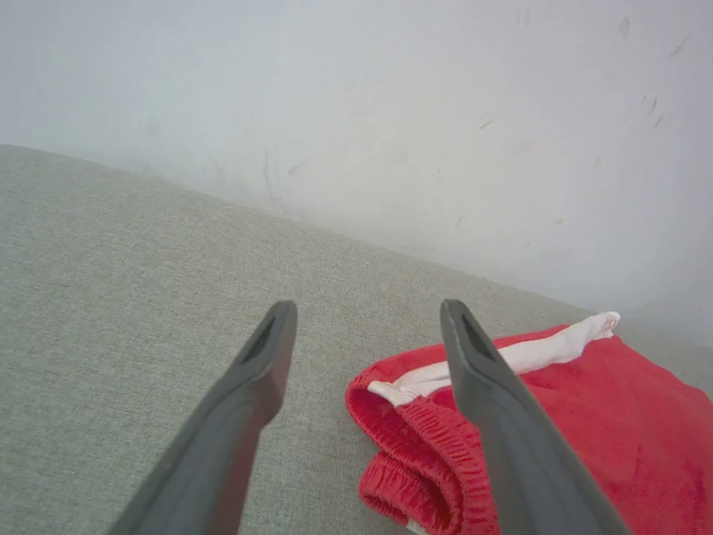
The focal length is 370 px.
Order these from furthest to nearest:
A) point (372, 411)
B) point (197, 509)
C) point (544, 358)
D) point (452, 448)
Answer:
point (544, 358), point (372, 411), point (452, 448), point (197, 509)

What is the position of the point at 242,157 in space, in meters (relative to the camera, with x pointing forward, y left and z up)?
(0.483, 0.147, 0.142)

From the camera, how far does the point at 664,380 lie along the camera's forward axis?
0.31 metres

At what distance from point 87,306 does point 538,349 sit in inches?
12.05

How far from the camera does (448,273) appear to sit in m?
0.37

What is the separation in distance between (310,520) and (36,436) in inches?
5.24

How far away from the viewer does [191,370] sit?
0.22 m

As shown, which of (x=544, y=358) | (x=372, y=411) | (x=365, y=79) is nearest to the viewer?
(x=372, y=411)

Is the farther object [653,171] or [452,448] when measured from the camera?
[653,171]

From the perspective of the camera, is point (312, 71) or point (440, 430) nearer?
point (440, 430)

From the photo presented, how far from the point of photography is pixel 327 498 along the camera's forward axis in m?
0.18

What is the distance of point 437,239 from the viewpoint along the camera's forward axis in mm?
528

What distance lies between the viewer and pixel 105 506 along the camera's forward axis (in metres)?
0.16

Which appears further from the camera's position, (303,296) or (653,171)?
(653,171)

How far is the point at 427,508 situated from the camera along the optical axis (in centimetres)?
16.8

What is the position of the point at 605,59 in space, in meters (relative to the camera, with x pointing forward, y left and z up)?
(0.355, -0.260, 0.217)

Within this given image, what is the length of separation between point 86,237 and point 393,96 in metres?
0.32

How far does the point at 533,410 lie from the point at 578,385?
25.8cm

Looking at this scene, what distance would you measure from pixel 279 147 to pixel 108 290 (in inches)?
11.13

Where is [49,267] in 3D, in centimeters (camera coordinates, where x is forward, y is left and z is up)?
(25.1, 20.2, 0.0)

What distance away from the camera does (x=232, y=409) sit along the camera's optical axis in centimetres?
7.1

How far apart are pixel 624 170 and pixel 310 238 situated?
1.292 ft

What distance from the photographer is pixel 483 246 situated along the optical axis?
0.53m
